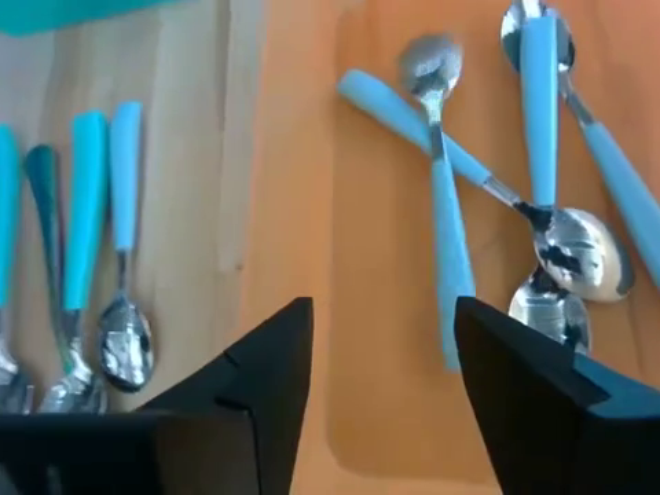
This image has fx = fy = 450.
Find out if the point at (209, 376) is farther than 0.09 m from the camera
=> No.
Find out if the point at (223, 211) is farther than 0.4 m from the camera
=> No.
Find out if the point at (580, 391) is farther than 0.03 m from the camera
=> Yes.
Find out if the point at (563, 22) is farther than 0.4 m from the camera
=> No.
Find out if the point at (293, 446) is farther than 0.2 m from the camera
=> No.
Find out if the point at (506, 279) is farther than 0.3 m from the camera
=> No.
